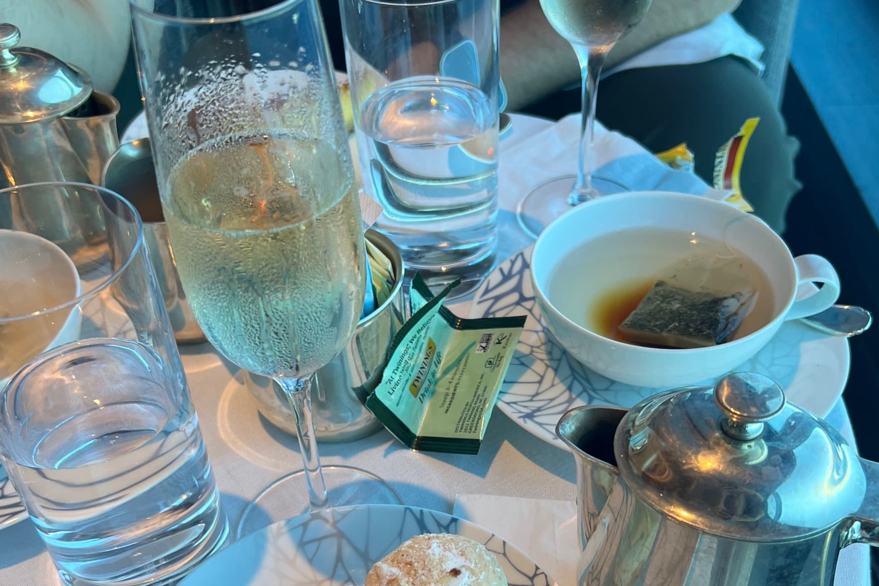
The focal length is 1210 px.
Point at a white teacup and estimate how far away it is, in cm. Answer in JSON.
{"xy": [652, 254], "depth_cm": 57.6}
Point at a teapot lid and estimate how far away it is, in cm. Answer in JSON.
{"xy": [739, 461], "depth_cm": 38.2}
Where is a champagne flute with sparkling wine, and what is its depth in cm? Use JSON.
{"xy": [253, 165], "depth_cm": 41.9}
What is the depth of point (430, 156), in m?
0.584
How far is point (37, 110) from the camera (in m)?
0.571
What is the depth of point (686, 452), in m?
0.388
